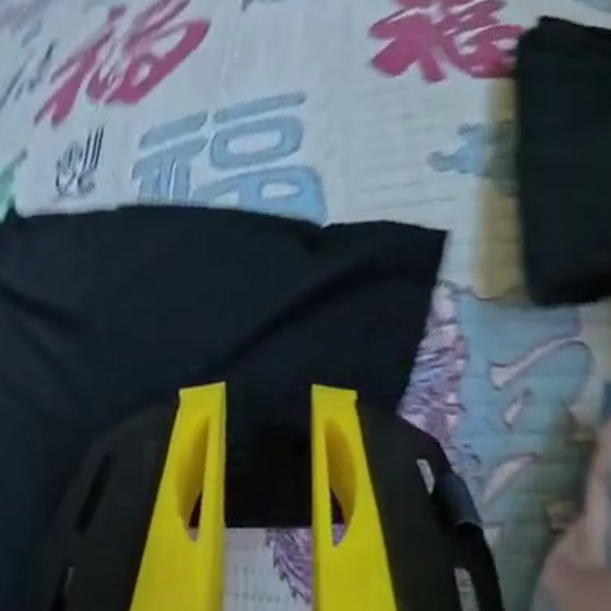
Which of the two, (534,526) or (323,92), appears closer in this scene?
(534,526)

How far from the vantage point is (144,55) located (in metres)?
0.35

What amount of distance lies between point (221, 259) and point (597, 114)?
207 mm

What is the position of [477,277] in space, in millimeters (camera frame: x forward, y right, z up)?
(205, 82, 15)

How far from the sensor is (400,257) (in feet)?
0.71

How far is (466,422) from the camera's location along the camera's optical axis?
0.18 m

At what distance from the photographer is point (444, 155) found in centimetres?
23.4

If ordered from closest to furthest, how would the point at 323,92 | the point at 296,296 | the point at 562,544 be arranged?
the point at 562,544
the point at 296,296
the point at 323,92

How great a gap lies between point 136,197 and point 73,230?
0.05 m

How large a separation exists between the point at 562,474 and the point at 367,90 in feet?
0.78

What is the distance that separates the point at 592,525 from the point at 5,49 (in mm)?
845

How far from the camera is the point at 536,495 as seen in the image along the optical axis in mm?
164

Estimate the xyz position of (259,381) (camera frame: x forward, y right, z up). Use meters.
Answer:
(0.213, -0.023, -0.037)

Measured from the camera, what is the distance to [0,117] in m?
0.43

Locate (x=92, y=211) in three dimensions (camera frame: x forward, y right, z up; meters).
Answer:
(0.290, -0.147, 0.071)

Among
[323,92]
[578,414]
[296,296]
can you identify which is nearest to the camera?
[578,414]

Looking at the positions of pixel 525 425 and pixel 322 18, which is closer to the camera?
pixel 525 425

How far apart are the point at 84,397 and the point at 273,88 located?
0.767 feet

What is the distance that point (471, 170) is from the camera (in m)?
0.23

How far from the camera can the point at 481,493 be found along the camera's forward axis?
0.558ft

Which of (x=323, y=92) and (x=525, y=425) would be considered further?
(x=323, y=92)

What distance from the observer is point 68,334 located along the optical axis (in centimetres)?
25.9

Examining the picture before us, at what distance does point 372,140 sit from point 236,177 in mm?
82
